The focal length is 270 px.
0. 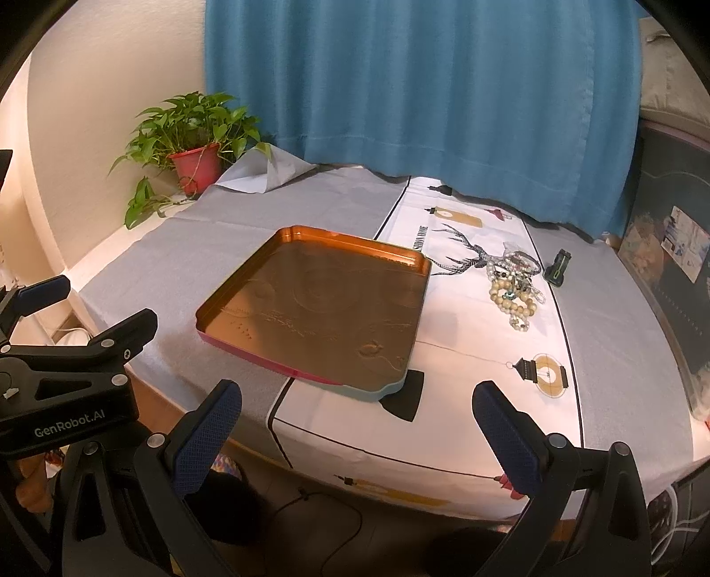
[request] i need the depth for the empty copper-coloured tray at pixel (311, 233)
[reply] 45.2 centimetres
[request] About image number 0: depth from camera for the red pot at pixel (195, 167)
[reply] 55.3 centimetres
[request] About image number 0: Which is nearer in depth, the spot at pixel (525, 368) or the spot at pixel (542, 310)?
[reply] The spot at pixel (525, 368)
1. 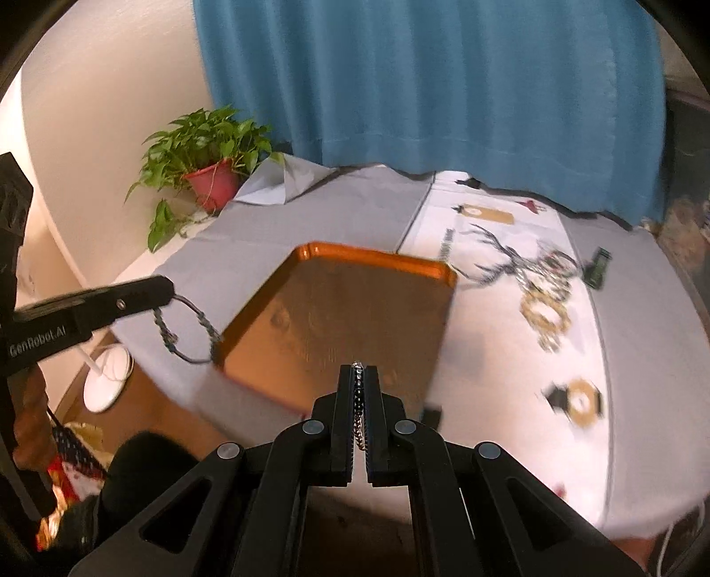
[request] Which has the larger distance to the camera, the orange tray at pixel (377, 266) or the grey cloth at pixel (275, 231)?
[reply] The grey cloth
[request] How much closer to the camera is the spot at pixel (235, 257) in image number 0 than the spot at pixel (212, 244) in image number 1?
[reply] 12.8 centimetres
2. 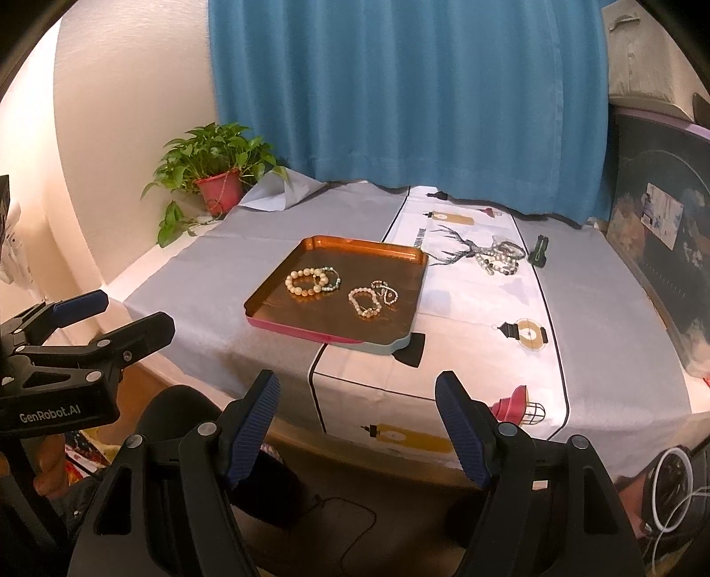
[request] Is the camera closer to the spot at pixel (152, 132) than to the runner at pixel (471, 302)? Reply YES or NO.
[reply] NO
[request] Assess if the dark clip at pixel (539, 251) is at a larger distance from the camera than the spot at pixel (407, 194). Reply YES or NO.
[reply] NO
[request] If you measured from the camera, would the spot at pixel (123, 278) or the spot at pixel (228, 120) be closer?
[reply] The spot at pixel (123, 278)
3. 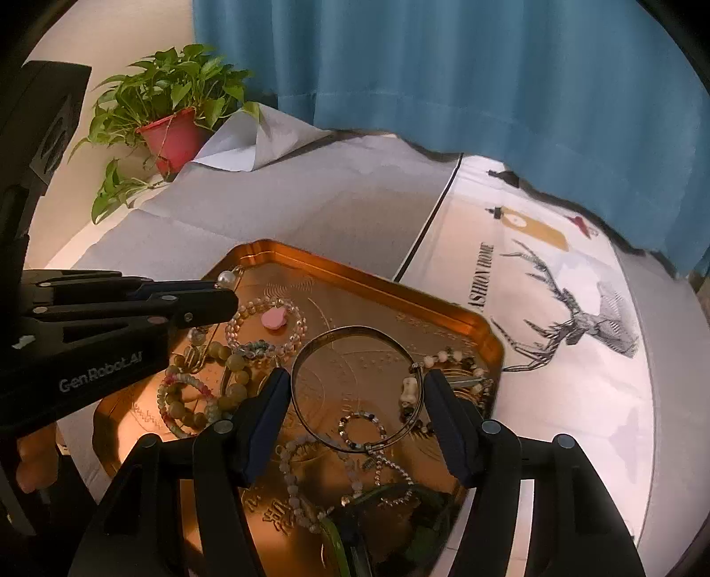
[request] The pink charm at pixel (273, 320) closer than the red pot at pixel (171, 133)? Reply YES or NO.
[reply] YES
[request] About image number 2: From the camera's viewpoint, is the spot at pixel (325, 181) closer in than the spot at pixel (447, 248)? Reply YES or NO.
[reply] NO
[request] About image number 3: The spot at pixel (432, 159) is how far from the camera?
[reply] 45.7 centimetres
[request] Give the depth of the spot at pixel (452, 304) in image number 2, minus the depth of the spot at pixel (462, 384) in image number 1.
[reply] 15.0 centimetres
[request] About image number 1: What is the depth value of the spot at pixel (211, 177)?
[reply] 57.0 centimetres
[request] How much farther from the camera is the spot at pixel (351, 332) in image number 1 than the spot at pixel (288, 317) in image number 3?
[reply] 10.4 centimetres
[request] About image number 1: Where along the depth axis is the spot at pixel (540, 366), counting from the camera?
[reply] 24.5 centimetres
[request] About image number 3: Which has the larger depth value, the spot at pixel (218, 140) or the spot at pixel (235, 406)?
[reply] The spot at pixel (218, 140)
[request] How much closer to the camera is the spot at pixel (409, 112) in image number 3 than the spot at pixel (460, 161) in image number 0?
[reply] 15.7 centimetres
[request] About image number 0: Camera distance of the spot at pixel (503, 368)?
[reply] 27.0 centimetres
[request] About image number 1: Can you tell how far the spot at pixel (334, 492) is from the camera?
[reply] 19.3 centimetres
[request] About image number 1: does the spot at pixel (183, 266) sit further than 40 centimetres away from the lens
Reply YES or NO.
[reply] YES
